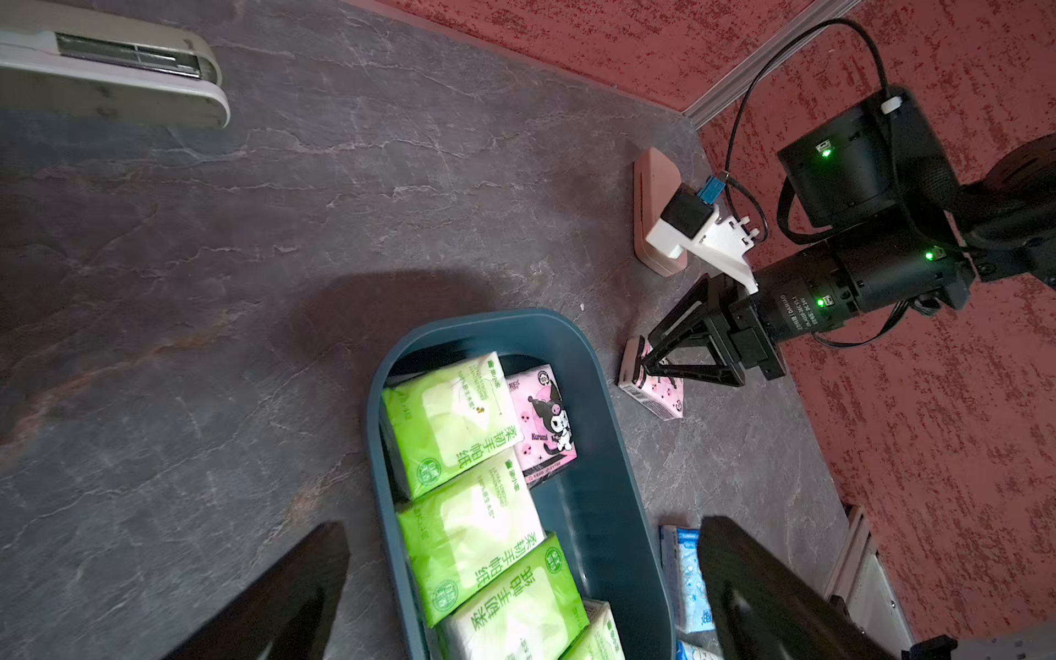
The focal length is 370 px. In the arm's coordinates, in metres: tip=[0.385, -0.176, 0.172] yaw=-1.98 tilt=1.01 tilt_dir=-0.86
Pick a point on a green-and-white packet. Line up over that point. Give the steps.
Green-and-white packet: pixel (471, 528)
Going straight down, the gripper lands at: (397, 516)
Error right in the picture ~ 0.038 m
Error up in the picture ~ -0.007 m
Picture right, in the arm's axes = (cos(yaw), sin(yaw)) = (cos(-1.98), sin(-1.98)) = (-0.398, -0.917)
Picture up, in the arm's axes = (-sin(yaw), cos(yaw)) = (0.917, -0.398)
Move = error right * picture right + error up * picture up = 0.038 * (-0.398, -0.917) + (-0.007) * (0.917, -0.398) = (-0.022, -0.032) m
Goal = tip + move = (0.385, -0.176) + (-0.022, -0.032) = (0.363, -0.208) m
Distance to move = sqrt((-0.022)**2 + (-0.032)**2) = 0.039 m
Already lined up (within 0.02 m)? 0.039 >= 0.02, so no
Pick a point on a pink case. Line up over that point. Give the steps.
Pink case: pixel (544, 450)
Going straight down, the gripper lands at: (397, 516)
Error right in the picture ~ 0.107 m
Error up in the picture ~ 0.035 m
Picture right, in the arm's axes = (cos(yaw), sin(yaw)) = (cos(-1.98), sin(-1.98)) = (-0.398, -0.917)
Picture up, in the arm's axes = (-sin(yaw), cos(yaw)) = (0.917, -0.398)
Move = error right * picture right + error up * picture up = 0.107 * (-0.398, -0.917) + 0.035 * (0.917, -0.398) = (-0.010, -0.112) m
Goal = tip + move = (0.385, -0.176) + (-0.010, -0.112) = (0.375, -0.288) m
Distance to move = sqrt((-0.010)**2 + (-0.112)**2) = 0.112 m
Already lined up (within 0.02 m)? 0.112 >= 0.02, so no
